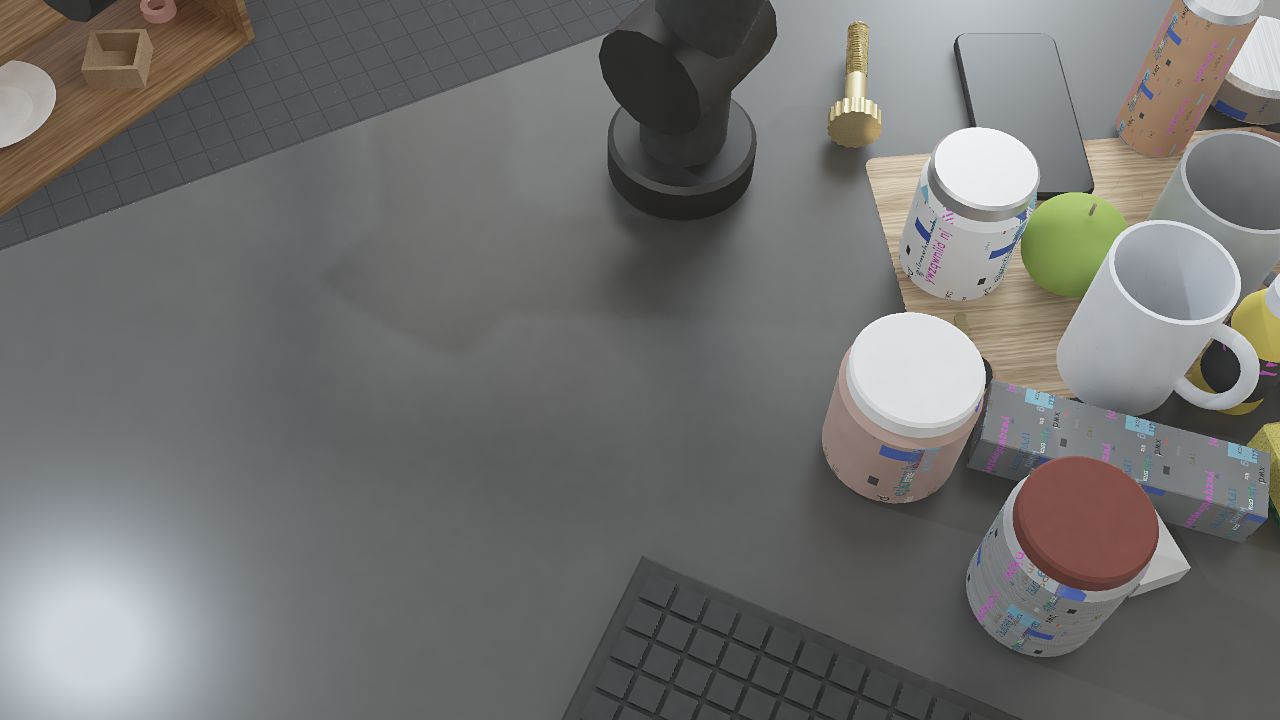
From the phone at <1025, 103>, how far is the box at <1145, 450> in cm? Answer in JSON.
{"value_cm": 30.5}

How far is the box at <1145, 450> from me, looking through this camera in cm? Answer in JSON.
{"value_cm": 75.8}

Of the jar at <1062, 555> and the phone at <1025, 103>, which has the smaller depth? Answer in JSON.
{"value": "jar"}

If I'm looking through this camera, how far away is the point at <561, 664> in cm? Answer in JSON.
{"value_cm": 71.9}

